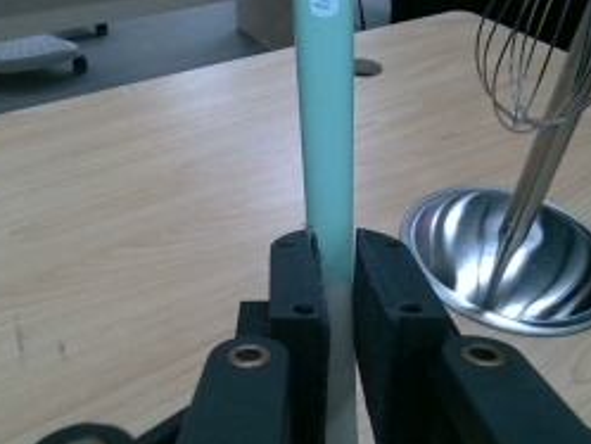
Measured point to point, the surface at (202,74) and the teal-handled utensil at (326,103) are 50.5cm apart.
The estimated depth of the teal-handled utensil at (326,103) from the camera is 9.0cm.
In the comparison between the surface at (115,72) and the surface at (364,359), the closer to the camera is the surface at (364,359).
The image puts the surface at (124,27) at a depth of 218.3cm.
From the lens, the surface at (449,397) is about 6.9cm away.
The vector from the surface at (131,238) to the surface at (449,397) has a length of 32.5cm.
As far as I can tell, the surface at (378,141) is 47.3cm from the camera.
